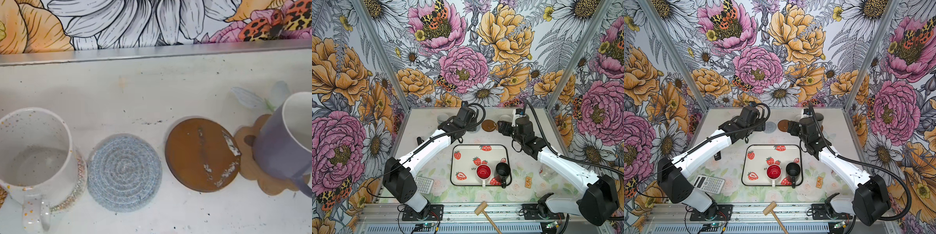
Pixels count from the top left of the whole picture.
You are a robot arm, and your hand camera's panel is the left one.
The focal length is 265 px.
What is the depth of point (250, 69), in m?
0.479
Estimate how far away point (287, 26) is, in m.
0.519
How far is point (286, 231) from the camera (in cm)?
35.9
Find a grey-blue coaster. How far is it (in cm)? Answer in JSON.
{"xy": [124, 172], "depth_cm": 37.3}
